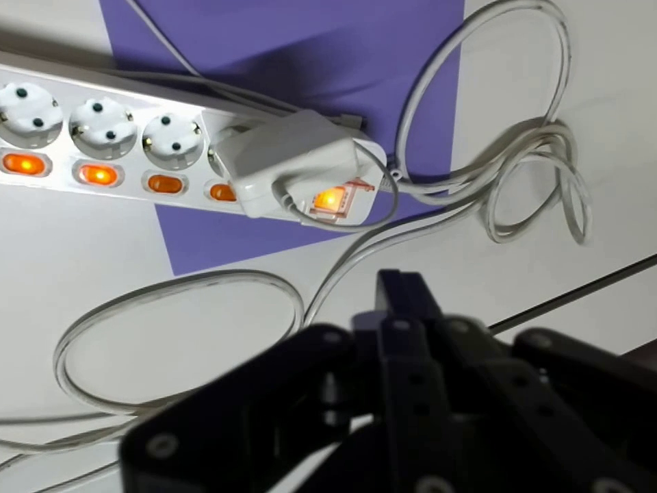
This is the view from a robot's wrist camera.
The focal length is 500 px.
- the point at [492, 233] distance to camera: 49.0 cm
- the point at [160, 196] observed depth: 34.1 cm
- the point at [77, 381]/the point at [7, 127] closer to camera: The point at [7, 127]
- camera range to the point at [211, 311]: 44.9 cm
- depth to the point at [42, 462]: 46.5 cm
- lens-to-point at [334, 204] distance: 38.8 cm
